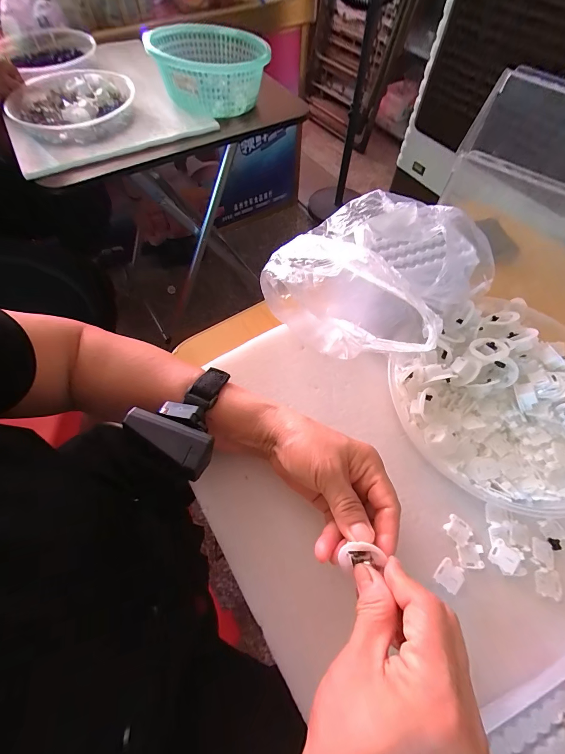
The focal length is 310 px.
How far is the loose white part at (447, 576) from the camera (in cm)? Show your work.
Opposite edges: (438, 566), (462, 585)
Physical size ≈ 2.6 cm
Size in the image = √((462 - 438)² + (585 - 566)²) = 31 px
Distance = focal length · physical size / size in the image = 310 · 2.6 / 31 = 26.0 cm
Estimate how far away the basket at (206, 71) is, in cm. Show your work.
Opposite edges: (143, 48), (271, 48)
Physical size ≈ 26.3 cm
Size in the image = 271 - 143 = 128 px
Distance = focal length · physical size / size in the image = 310 · 26.3 / 128 = 63.7 cm
